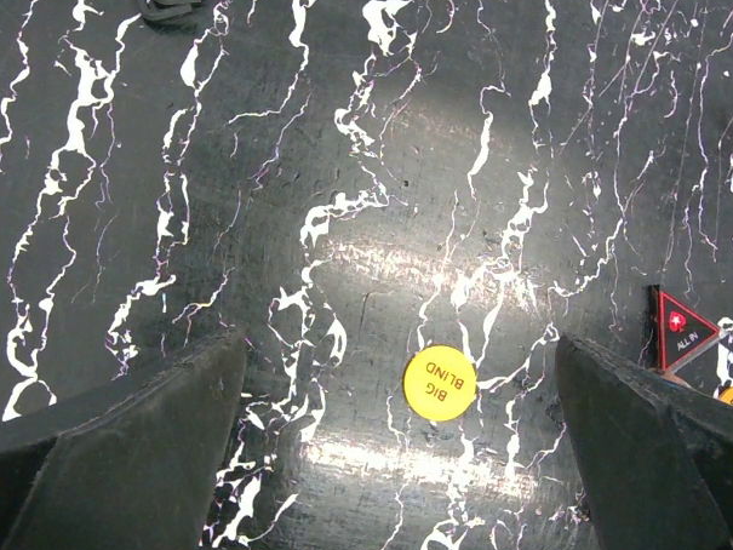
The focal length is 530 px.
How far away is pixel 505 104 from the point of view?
0.369 m

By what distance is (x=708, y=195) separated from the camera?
390mm

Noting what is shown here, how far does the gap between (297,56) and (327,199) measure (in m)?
0.097

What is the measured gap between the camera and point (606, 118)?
1.250 feet

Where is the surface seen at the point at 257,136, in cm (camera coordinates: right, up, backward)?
(-6.9, 8.8, -34.0)

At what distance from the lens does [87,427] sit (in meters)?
0.081

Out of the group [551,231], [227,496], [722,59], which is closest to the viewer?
[227,496]

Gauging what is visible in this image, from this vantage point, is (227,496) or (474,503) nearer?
(227,496)

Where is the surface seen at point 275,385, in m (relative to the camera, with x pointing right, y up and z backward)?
(-0.055, -0.069, -0.329)

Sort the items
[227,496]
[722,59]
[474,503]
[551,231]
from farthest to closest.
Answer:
[722,59] > [551,231] > [474,503] > [227,496]

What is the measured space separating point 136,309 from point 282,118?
149 mm

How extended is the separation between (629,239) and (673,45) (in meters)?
0.164

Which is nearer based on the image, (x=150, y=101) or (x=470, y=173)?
(x=150, y=101)

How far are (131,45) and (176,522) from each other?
313mm

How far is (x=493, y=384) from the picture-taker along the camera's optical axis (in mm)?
350

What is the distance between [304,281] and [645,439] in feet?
0.865

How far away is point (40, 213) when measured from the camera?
31.7 centimetres

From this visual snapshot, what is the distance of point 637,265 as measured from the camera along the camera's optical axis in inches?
14.76

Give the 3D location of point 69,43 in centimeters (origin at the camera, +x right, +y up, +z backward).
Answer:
(-17.8, 14.0, -32.7)

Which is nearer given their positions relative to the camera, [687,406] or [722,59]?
[687,406]

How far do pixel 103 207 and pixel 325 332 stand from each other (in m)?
0.152

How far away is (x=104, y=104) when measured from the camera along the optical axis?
0.328 m

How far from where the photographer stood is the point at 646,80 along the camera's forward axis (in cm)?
39.0
